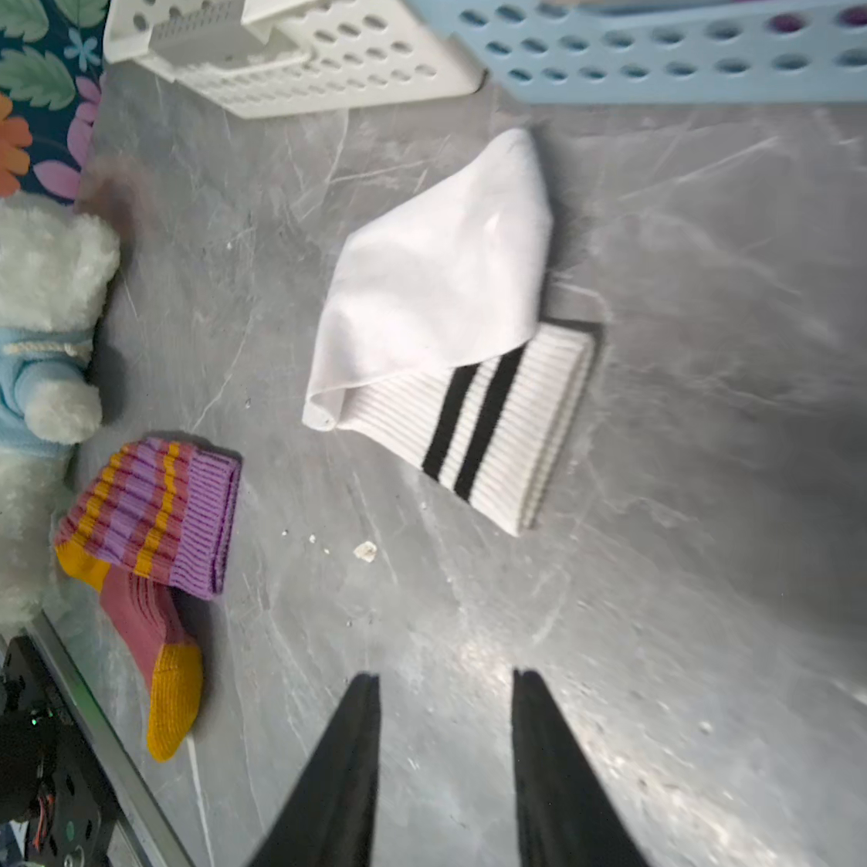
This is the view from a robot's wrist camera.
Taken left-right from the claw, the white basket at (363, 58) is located 31 millimeters left.
